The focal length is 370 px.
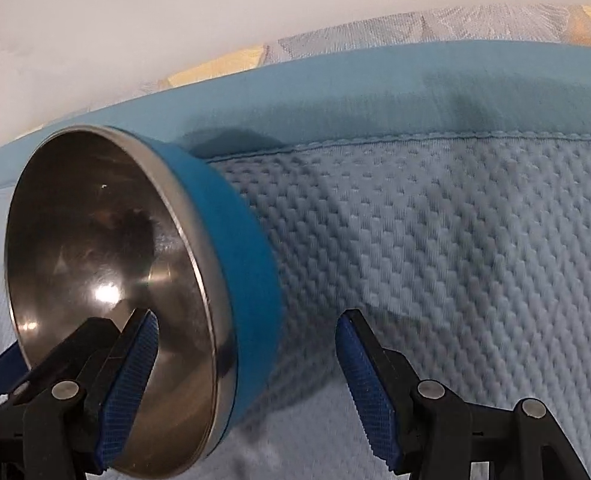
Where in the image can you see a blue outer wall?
(238, 271)

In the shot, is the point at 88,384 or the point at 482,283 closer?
the point at 88,384

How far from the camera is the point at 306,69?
0.110 meters

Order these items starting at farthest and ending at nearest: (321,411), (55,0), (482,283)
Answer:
(55,0)
(321,411)
(482,283)

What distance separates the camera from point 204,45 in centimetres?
12.6

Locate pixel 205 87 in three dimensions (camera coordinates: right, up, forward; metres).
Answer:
(-0.032, 0.055, 0.124)

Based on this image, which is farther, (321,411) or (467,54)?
(321,411)

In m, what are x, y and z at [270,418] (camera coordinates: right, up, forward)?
(-0.007, -0.065, 0.126)

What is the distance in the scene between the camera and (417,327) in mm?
106

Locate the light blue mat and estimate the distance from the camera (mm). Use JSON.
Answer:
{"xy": [508, 230], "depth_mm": 92}

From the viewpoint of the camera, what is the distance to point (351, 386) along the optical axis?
100 millimetres

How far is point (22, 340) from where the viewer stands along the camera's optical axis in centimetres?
11.2

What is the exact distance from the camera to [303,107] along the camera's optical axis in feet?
0.369

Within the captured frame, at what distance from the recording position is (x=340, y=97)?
0.352 ft

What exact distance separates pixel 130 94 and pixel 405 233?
0.127 metres

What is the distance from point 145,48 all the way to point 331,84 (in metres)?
0.091

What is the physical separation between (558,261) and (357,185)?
6.5 centimetres

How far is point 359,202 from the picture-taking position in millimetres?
109

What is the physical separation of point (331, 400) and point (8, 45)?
1.163ft
